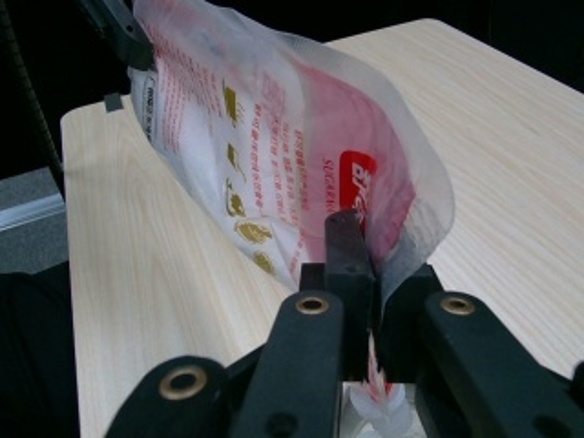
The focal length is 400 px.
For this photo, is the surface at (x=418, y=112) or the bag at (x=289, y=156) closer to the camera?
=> the bag at (x=289, y=156)
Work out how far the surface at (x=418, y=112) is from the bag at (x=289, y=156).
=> 14.6 inches
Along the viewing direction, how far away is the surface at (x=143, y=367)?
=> 11.2 inches
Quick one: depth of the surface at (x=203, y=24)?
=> 6.2 inches
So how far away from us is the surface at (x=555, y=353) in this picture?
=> 10.0 inches
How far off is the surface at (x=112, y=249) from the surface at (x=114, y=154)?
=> 5.8 inches
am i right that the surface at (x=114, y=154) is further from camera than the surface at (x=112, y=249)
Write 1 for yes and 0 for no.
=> 1
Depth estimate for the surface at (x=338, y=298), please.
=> 2.9 inches
